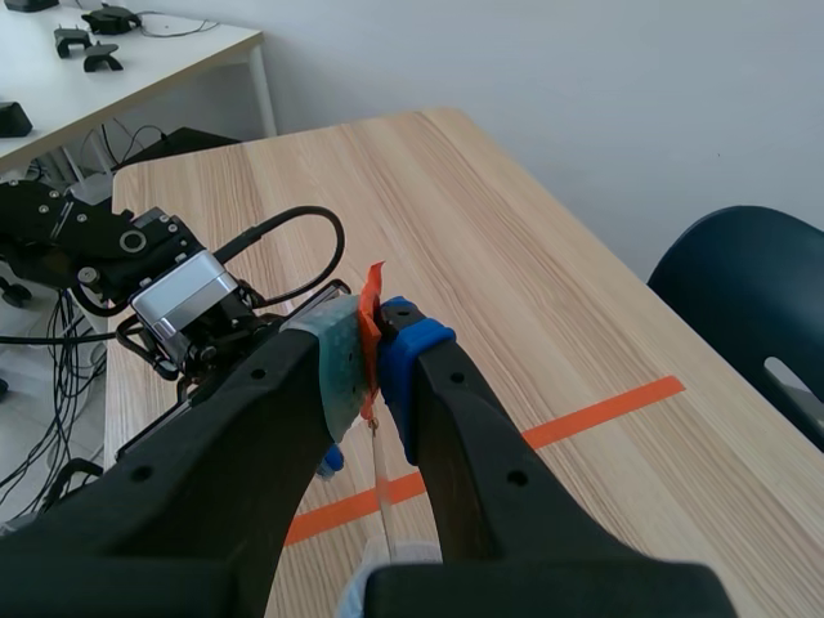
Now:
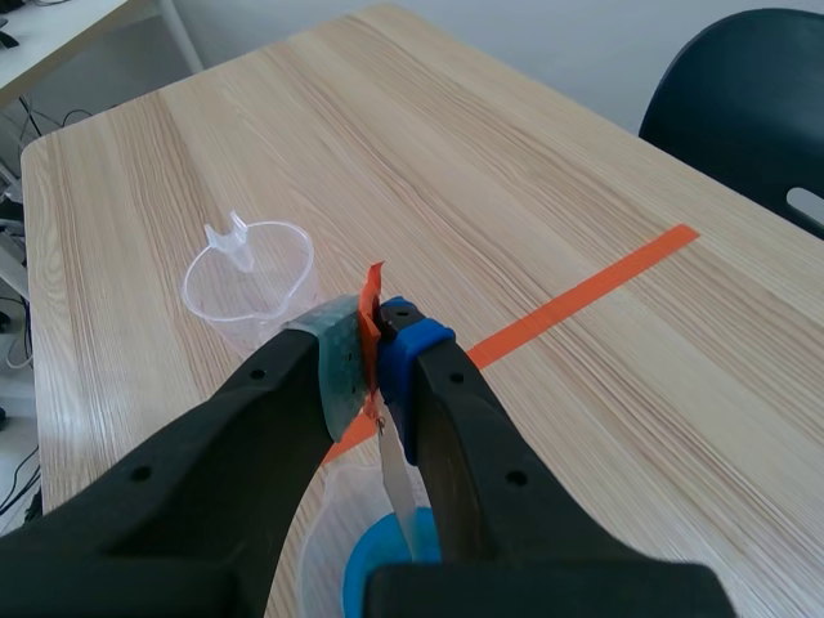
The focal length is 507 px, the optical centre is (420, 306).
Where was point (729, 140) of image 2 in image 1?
[724, 304]
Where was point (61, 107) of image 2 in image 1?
[135, 119]
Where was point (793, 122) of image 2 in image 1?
[778, 304]
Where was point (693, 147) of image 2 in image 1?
[694, 301]
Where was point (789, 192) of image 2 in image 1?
[767, 359]
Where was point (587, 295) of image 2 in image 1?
[585, 421]
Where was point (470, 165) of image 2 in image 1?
[505, 281]
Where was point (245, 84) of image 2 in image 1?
[320, 157]
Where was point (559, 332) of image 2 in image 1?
[556, 449]
